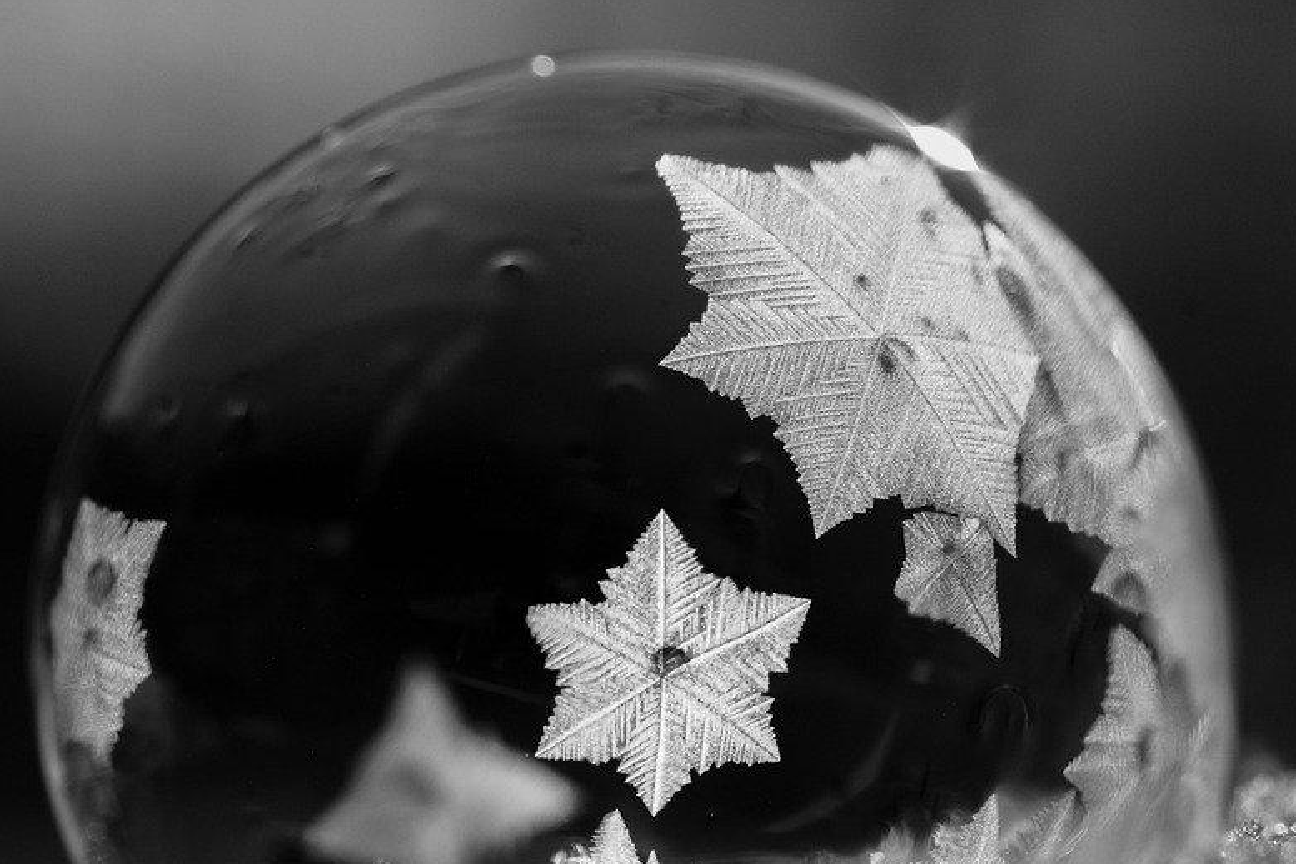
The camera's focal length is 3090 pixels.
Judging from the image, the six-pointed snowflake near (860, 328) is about 0.018 m long.
